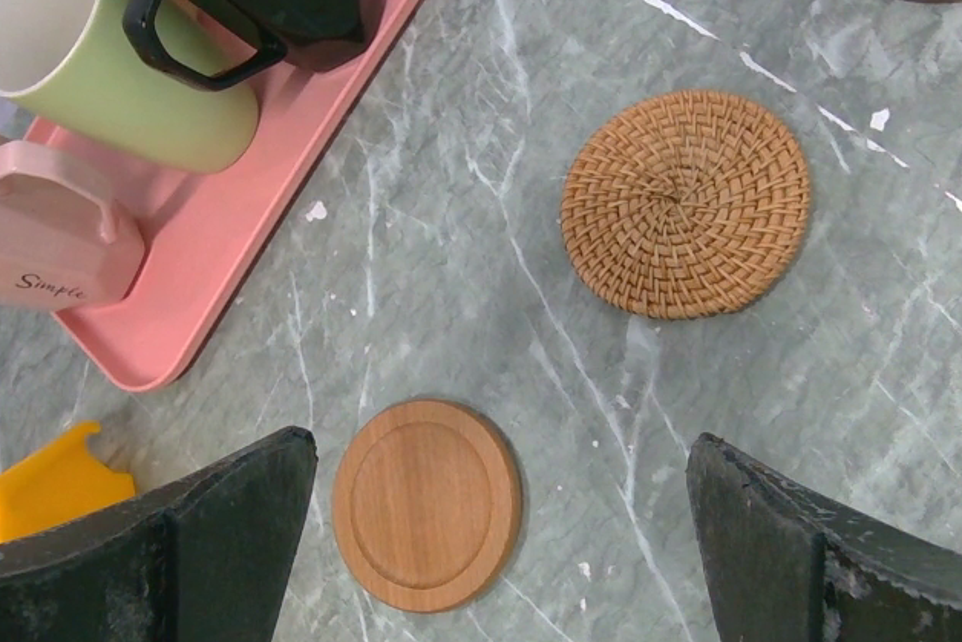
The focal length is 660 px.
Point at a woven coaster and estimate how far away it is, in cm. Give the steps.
Pixel: (685, 198)
Opposite edges: (562, 204), (808, 204)
Size in the image = 808 − 562 = 246 px
Real size ≈ 9.8 cm
Distance from the camera = focal length × real size ÷ size in the image = 660 × 9.8 ÷ 246 = 26.3 cm
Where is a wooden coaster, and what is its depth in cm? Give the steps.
Pixel: (428, 488)
Opposite edges: (426, 400), (426, 612)
Size in the image = 612 − 400 = 212 px
Real size ≈ 8.8 cm
Distance from the camera = focal length × real size ÷ size in the image = 660 × 8.8 ÷ 212 = 27.4 cm
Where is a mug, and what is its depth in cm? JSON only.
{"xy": [3, 227], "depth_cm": 29.8}
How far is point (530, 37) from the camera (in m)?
0.312
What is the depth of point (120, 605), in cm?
8.0
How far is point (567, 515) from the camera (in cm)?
26.6
